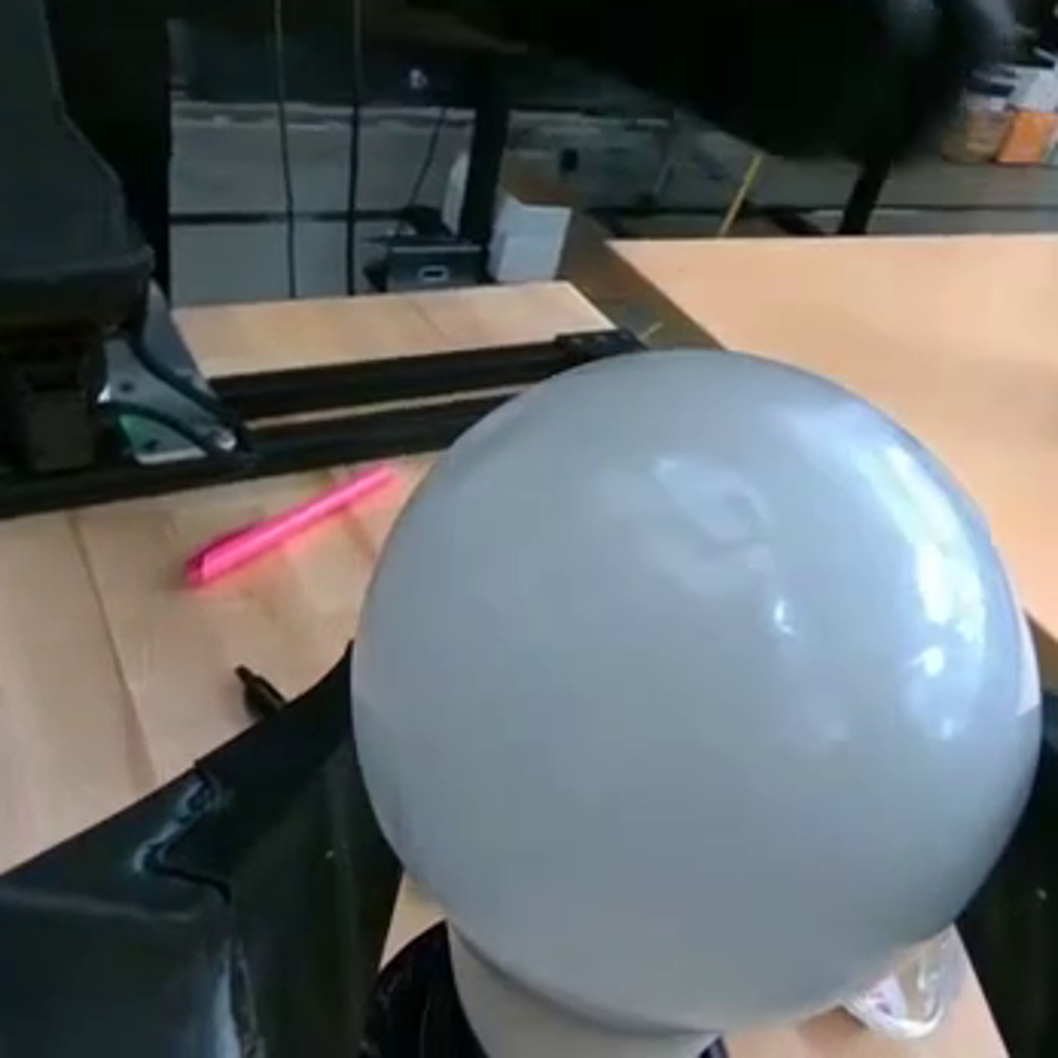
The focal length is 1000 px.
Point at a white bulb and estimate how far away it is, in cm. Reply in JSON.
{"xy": [696, 690], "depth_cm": 6.9}
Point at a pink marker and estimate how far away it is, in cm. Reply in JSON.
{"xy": [251, 541], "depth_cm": 43.5}
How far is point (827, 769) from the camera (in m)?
0.069
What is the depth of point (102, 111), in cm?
60.5
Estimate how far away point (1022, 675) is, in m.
0.078
